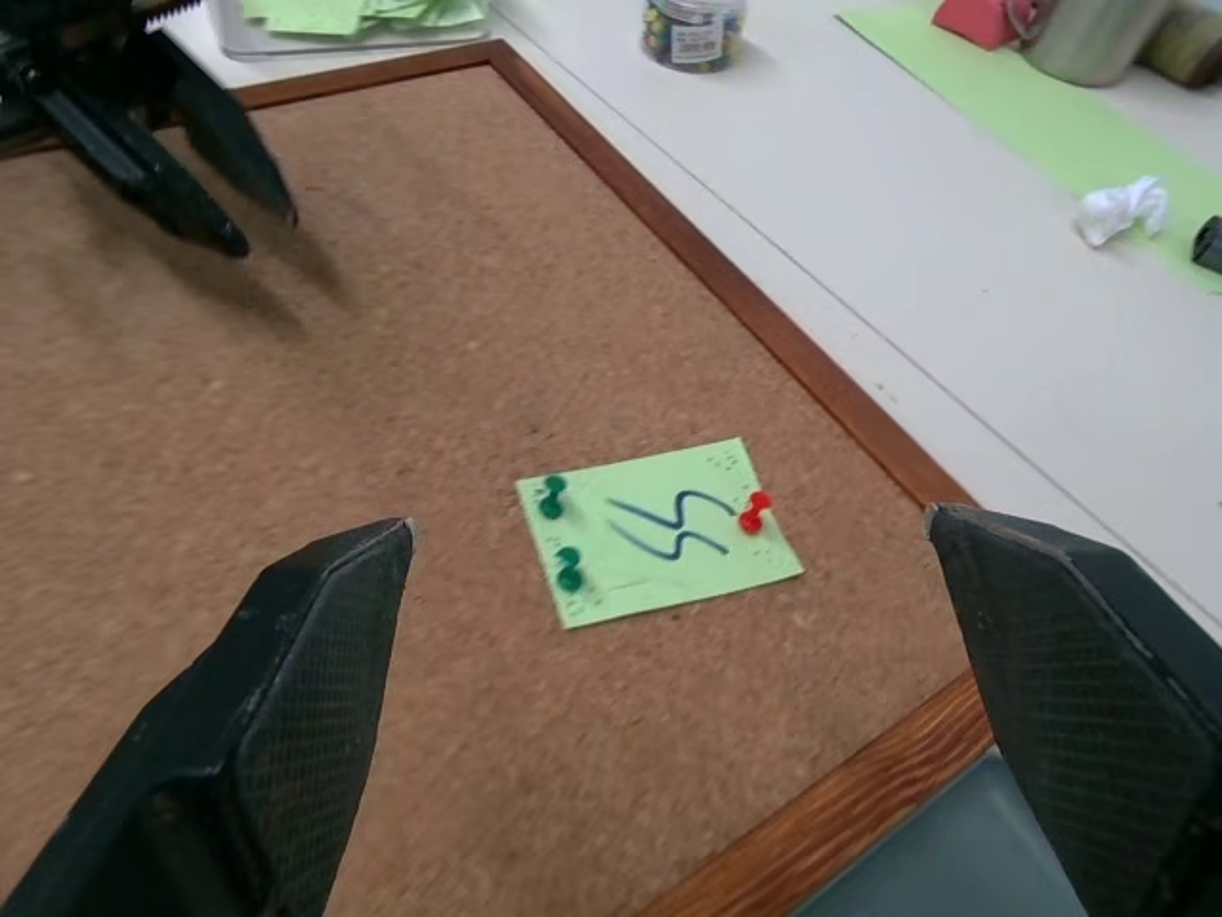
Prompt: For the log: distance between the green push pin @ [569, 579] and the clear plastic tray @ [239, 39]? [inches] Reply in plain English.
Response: The Euclidean distance from the green push pin @ [569, 579] to the clear plastic tray @ [239, 39] measures 14.1 inches.

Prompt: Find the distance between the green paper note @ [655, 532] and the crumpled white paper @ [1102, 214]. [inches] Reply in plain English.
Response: distance from the green paper note @ [655, 532] to the crumpled white paper @ [1102, 214] is roughly 11.7 inches

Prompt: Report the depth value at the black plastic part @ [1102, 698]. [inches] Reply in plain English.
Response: Along the camera's viewing axis, the black plastic part @ [1102, 698] is 2.6 inches out.

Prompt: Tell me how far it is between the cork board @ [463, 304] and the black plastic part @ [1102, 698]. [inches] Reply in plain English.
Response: The estimated distance from the black plastic part @ [1102, 698] to the cork board @ [463, 304] is 9.5 inches.

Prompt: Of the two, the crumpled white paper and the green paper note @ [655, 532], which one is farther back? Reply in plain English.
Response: Of the crumpled white paper and the green paper note @ [655, 532], the one sitting further away is the crumpled white paper.

